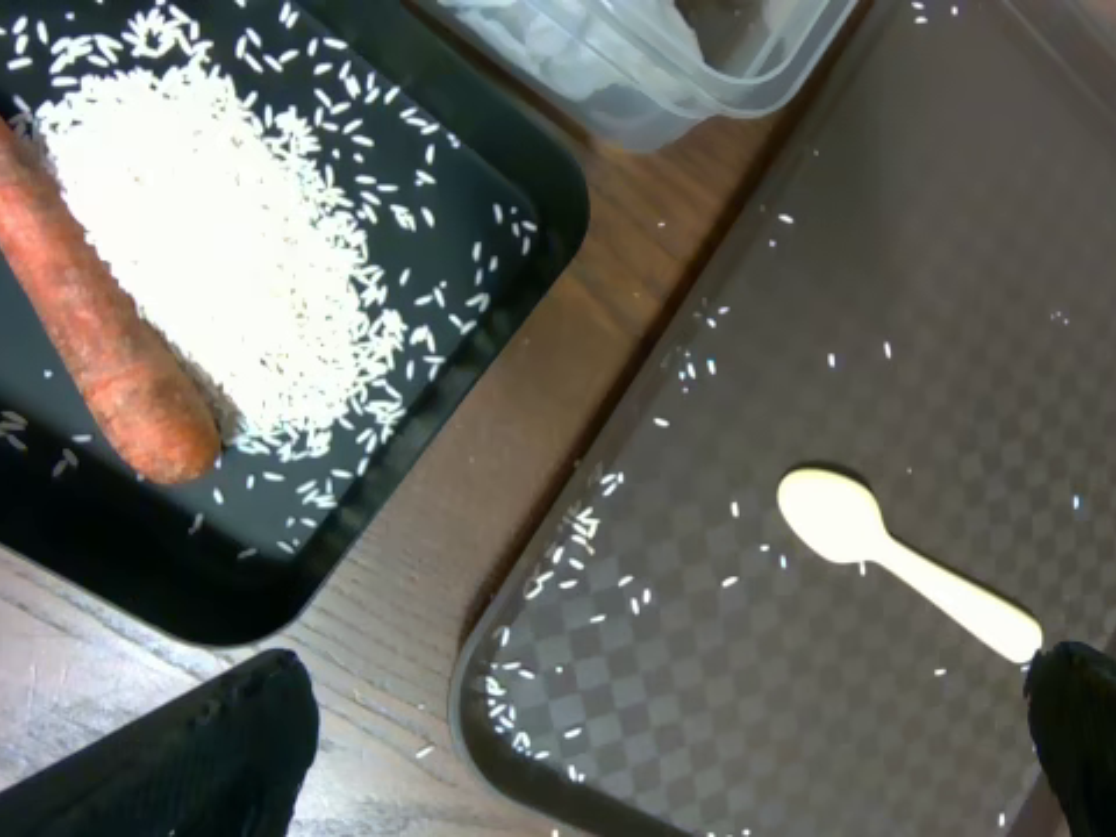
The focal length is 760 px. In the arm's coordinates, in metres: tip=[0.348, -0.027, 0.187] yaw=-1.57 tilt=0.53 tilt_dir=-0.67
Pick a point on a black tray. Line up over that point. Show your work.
Black tray: pixel (1003, 263)
Going straight down, the gripper lands at: (480, 484)
Gap right in the image ≈ 0.232 m
Gap up in the image ≈ 0.095 m
Image right, in the arm's axes = (cos(yaw), sin(yaw)) = (cos(-1.57), sin(-1.57)) = (0.001, -1.000)
Image up, in the arm's axes = (-sin(yaw), cos(yaw)) = (1.000, 0.001)
Move = gap right × image right + gap up × image up = 0.232 × (0.001, -1.000) + 0.095 × (1.000, 0.001) = (0.095, -0.232) m
Goal = tip + move = (0.348, -0.027) + (0.095, -0.232) = (0.443, -0.259) m
Length of the move = √(0.095² + (-0.232)²) = 0.251 m
Lined up to begin with (within 0.02 m)? 0.251 ≥ 0.02, so no
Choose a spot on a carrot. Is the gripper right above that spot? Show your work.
Carrot: pixel (145, 403)
Going straight down, the gripper lands at: (480, 484)
Gap right in the image ≈ -0.100 m
Gap up in the image ≈ 0.031 m
Image right, in the arm's axes = (cos(yaw), sin(yaw)) = (cos(-1.57), sin(-1.57)) = (0.001, -1.000)
Image up, in the arm's axes = (-sin(yaw), cos(yaw)) = (1.000, 0.001)
Move = gap right × image right + gap up × image up = -0.100 × (0.001, -1.000) + 0.031 × (1.000, 0.001) = (0.031, 0.100) m
Goal = tip + move = (0.348, -0.027) + (0.031, 0.100) = (0.379, 0.073) m
Length of the move = √(0.031² + 0.100²) = 0.105 m
Lined up (within 0.02 m)? 0.105 ≥ 0.02, so no
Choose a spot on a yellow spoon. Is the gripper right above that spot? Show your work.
Yellow spoon: pixel (828, 503)
Going straight down, the gripper lands at: (480, 484)
Gap right in the image ≈ 0.142 m
Gap up in the image ≈ -0.012 m
Image right, in the arm's axes = (cos(yaw), sin(yaw)) = (cos(-1.57), sin(-1.57)) = (0.001, -1.000)
Image up, in the arm's axes = (-sin(yaw), cos(yaw)) = (1.000, 0.001)
Move = gap right × image right + gap up × image up = 0.142 × (0.001, -1.000) + (-0.012) × (1.000, 0.001) = (-0.012, -0.142) m
Goal = tip + move = (0.348, -0.027) + (-0.012, -0.142) = (0.336, -0.169) m
Length of the move = √((-0.012)² + (-0.142)²) = 0.143 m
Lined up (within 0.02 m)? 0.143 ≥ 0.02, so no
